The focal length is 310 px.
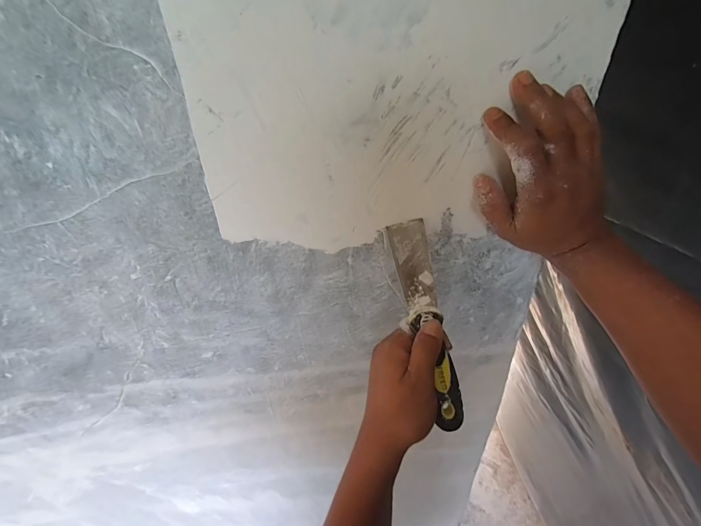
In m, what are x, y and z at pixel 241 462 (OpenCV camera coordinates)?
(-0.193, 0.354, 0.554)

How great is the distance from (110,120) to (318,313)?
26.1cm

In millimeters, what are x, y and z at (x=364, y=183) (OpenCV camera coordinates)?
(13, -73, 288)

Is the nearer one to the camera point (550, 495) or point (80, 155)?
point (80, 155)

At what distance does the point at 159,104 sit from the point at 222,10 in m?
0.081

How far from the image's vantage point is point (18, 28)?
0.205m

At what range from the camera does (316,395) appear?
460mm

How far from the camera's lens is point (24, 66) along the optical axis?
0.217 metres

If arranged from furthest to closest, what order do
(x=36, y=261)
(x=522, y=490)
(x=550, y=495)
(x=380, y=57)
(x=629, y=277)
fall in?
(x=522, y=490)
(x=550, y=495)
(x=36, y=261)
(x=629, y=277)
(x=380, y=57)

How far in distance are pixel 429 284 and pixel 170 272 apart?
264mm

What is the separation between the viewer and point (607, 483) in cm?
67.2

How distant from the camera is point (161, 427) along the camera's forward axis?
0.467 m

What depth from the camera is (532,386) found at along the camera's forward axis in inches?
33.09

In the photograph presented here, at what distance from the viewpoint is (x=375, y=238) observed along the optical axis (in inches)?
12.66

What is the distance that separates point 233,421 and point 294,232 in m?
0.341

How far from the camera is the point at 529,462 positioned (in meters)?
1.117

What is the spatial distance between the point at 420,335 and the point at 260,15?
274mm

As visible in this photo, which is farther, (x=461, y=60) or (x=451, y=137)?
(x=451, y=137)

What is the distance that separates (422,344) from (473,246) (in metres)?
0.129

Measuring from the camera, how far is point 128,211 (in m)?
0.281

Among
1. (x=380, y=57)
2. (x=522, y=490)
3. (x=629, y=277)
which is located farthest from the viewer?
(x=522, y=490)

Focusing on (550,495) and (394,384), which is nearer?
(394,384)

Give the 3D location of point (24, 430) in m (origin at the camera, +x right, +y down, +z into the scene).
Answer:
(-0.452, 0.231, 0.433)
